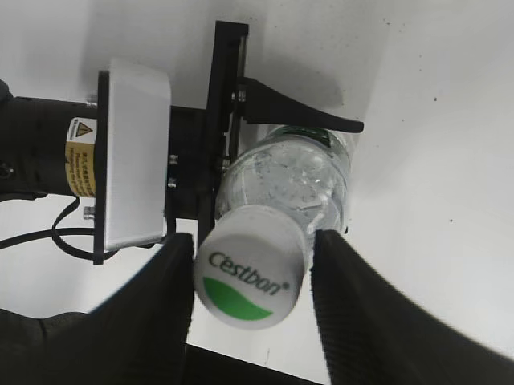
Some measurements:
How far must I push the gripper forward so the fingertips line up with the bottle seen at <283, 192>? Answer in centimetres. No need to be exact. Return JSON.
=> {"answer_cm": 3}
to point at the bottle seen at <283, 192> how must the gripper move in left right and up down
Answer in centimetres. No need to be exact. Return JSON. Count right and up as positive.
=> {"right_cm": 1, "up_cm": 1}
So how far away from us is the white cap seen at <250, 265> in this picture? Answer in centimetres. No need to be exact. Return JSON.
=> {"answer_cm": 10}
